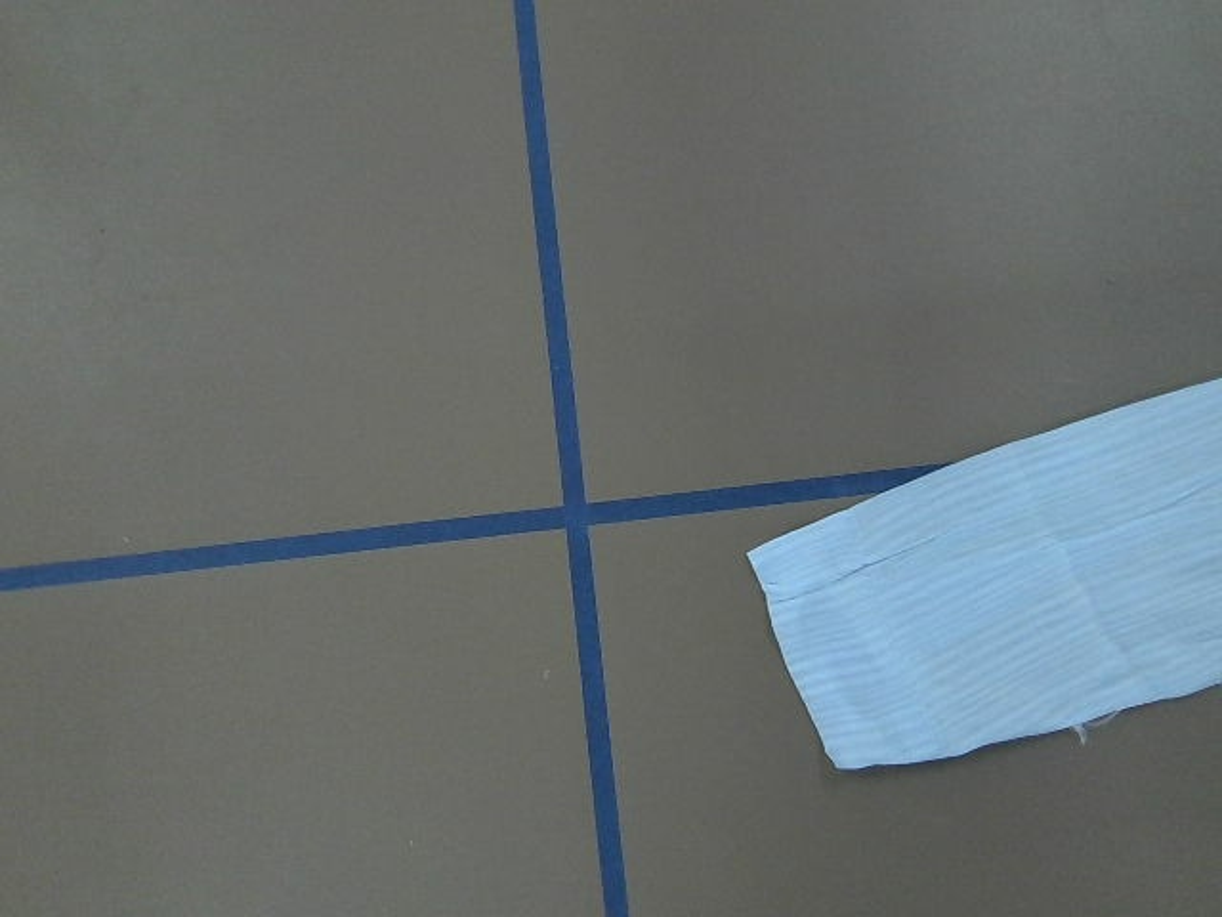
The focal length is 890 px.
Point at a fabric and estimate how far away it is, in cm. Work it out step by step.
Location: (1028, 591)
Opposite edges: (980, 454), (1066, 726)
Size in pixels = sqrt((1066 - 980)**2 + (726 - 454)**2) = 285 px
Physical size ~ 12.1 cm
Depth = focal length * physical size / size in pixels = 890 * 12.1 / 285 = 37.8 cm
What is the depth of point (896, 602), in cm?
38.5
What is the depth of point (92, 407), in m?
0.40
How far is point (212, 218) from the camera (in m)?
0.41
